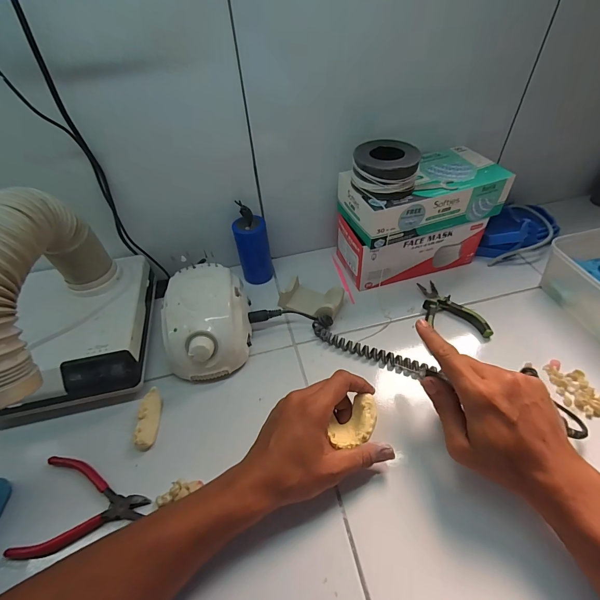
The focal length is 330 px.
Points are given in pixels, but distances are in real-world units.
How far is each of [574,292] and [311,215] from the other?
42.3 centimetres

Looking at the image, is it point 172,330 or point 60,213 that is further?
point 172,330

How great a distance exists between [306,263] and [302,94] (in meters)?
0.268

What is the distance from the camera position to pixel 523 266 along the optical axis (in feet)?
1.759

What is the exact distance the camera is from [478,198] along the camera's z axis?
44.5cm

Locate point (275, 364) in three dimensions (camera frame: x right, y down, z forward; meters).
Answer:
(-0.032, 0.086, 0.442)

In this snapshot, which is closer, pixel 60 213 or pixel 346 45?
pixel 60 213

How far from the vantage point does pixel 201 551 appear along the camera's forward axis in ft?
0.888

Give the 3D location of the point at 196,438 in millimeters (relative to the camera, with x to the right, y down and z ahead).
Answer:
(-121, 163, 388)

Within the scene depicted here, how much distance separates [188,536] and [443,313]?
40.5 cm

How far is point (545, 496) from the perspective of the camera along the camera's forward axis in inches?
10.43

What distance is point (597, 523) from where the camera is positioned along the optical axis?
0.810ft

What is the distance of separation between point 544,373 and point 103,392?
1.720 feet

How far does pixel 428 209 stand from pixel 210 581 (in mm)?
456

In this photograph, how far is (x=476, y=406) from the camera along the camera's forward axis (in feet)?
0.947

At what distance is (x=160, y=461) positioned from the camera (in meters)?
0.366

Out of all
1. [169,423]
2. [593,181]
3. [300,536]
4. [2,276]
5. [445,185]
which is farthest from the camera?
[593,181]

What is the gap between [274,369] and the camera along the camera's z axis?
43.7cm

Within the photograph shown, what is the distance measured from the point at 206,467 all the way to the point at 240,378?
4.33 inches

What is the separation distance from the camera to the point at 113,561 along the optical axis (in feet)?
0.828

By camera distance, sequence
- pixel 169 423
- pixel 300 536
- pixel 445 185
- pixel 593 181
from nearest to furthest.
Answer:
1. pixel 300 536
2. pixel 169 423
3. pixel 445 185
4. pixel 593 181

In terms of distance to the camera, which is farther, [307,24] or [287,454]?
[307,24]

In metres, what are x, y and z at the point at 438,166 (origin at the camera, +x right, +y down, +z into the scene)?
(0.199, -0.190, 0.474)
